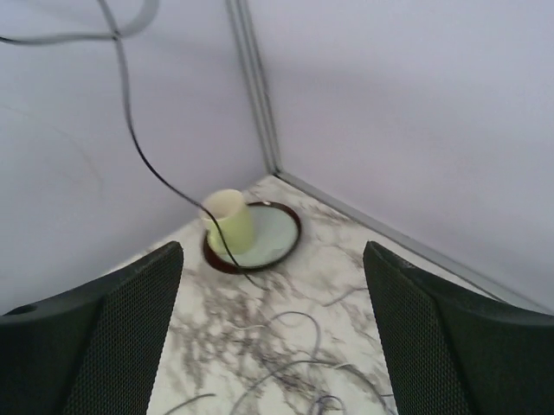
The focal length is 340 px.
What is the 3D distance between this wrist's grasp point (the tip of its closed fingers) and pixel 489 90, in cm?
39.4

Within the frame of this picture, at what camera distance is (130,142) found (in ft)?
2.231

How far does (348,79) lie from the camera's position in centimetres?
58.0

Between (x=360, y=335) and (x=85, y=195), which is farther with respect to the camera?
(x=85, y=195)

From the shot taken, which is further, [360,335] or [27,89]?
[27,89]

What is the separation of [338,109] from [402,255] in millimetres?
292

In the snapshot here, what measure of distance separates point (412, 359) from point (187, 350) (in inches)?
19.69

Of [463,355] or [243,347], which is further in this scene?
[243,347]

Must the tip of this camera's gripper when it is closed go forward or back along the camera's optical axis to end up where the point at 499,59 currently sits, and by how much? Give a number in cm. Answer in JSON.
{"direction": "forward", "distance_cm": 22.8}

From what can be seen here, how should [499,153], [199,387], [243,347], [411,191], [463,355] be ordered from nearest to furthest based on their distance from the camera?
[463,355] < [499,153] < [199,387] < [243,347] < [411,191]

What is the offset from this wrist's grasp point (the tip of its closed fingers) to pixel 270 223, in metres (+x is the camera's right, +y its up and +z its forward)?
(-0.011, -0.011, 0.543)

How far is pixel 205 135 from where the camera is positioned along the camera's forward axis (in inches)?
30.57

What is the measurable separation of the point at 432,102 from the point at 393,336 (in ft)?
1.451

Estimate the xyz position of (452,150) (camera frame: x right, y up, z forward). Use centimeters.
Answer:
(24.9, 8.4, 48.6)

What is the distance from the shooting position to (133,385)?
101mm

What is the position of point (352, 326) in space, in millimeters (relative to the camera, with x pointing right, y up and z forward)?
(111, -176, 508)

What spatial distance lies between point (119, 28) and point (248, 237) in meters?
0.436

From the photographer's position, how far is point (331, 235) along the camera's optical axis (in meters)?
0.666

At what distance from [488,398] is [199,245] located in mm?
687

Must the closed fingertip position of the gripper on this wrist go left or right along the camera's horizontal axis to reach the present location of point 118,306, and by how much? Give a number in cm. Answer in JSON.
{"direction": "left", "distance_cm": 3.7}

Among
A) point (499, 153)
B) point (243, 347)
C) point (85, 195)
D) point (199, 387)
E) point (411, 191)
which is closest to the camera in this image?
point (499, 153)

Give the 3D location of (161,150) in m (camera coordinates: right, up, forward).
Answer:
(-0.251, 0.127, 0.726)

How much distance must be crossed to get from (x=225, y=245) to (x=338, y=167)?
0.298m

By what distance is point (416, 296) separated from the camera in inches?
3.77

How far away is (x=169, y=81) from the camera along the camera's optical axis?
26.82 inches

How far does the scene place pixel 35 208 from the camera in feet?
2.025

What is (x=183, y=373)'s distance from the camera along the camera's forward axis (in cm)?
50.2
